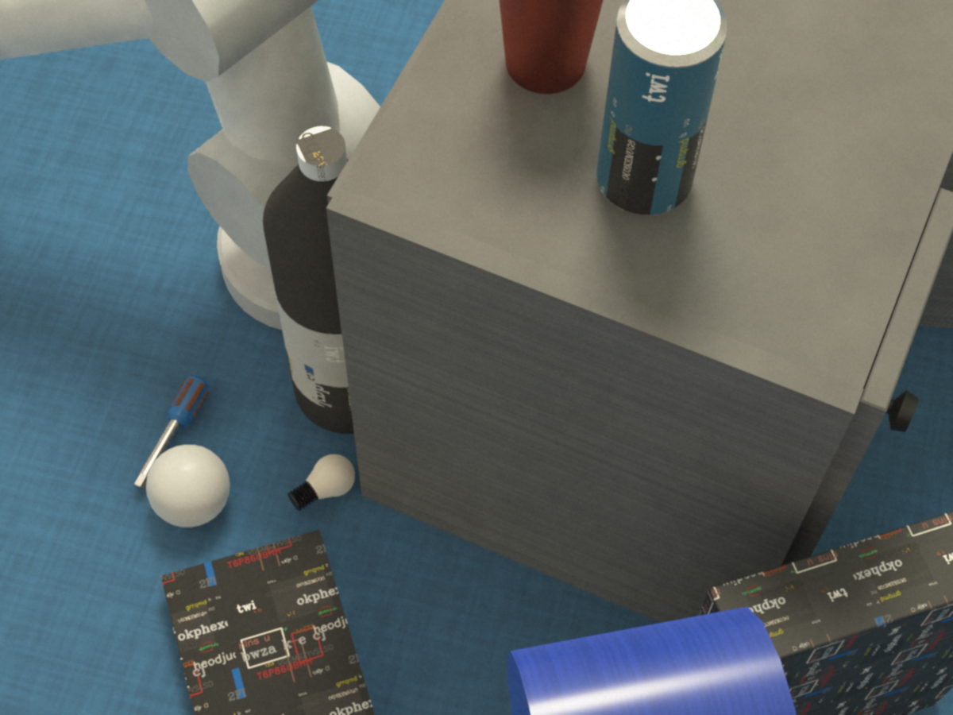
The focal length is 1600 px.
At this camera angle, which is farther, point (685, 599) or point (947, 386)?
point (947, 386)

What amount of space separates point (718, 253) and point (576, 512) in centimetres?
26.6

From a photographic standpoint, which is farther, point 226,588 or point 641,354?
point 226,588

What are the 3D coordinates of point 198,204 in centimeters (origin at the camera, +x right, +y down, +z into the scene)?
(-23.2, -12.7, 133.3)

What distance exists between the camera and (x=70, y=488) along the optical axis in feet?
3.961

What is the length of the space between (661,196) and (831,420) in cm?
14.7

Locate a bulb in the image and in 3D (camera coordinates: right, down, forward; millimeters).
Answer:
(324,481), at (-113, 92, 1183)

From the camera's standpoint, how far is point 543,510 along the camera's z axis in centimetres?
108.3

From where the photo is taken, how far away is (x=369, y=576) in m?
1.176

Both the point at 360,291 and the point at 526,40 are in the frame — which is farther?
the point at 360,291

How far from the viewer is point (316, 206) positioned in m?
1.002

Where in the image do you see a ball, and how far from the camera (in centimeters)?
[187, 485], 114.7 centimeters

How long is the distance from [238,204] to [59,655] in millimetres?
348

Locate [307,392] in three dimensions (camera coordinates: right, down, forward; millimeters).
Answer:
(-126, 26, 1191)

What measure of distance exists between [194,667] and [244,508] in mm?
138

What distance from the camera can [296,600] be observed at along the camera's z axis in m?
1.135

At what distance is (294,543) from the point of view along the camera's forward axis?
1.156 m

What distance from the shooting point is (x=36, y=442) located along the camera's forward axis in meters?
1.225

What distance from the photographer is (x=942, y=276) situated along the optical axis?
1.216 meters
